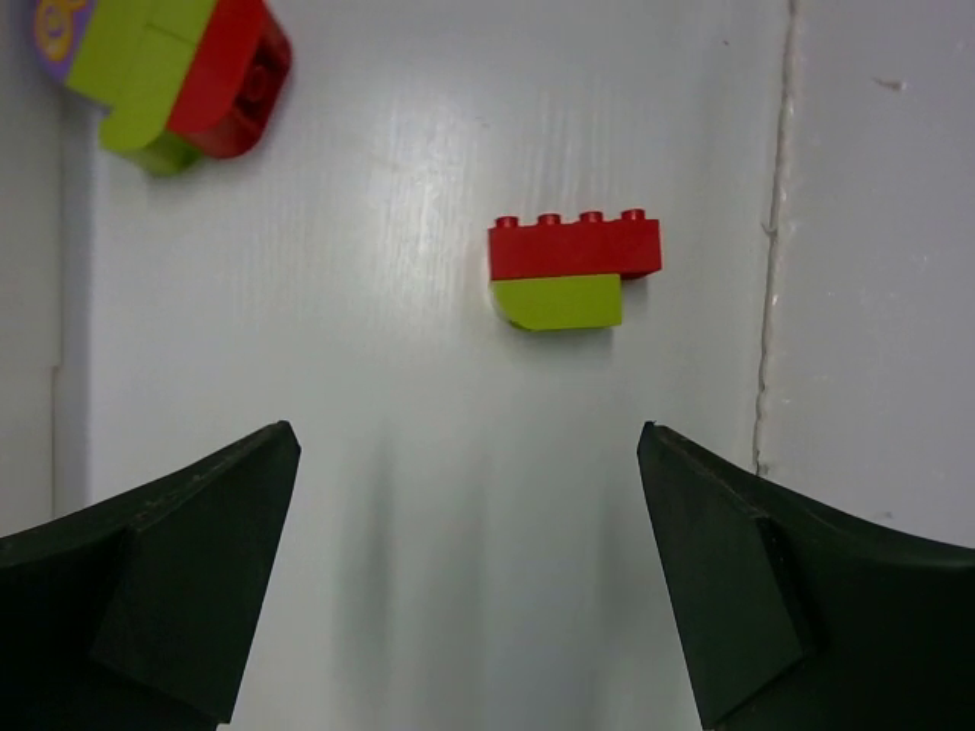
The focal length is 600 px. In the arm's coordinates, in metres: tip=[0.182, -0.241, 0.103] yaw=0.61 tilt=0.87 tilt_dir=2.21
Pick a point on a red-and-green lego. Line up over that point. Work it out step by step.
Red-and-green lego: at (572, 274)
Where the gripper would land: (482, 410)
Gap right in the image ≈ 0.035 m
Gap up in the image ≈ 0.051 m
Image right, in the arm's axes = (cos(yaw), sin(yaw)) = (cos(0.61), sin(0.61)) = (0.820, 0.573)
Image up, in the arm's axes = (-sin(yaw), cos(yaw)) = (-0.573, 0.820)
Move = gap right * image right + gap up * image up = 0.035 * (0.820, 0.573) + 0.051 * (-0.573, 0.820) = (-0.001, 0.062) m
Target = tip + move = (0.182, -0.241) + (-0.001, 0.062) = (0.181, -0.179) m
Distance to move = sqrt((-0.001)^2 + 0.062^2) = 0.062 m
Lined up to begin with (within 0.02 m)? 0.062 >= 0.02, so no
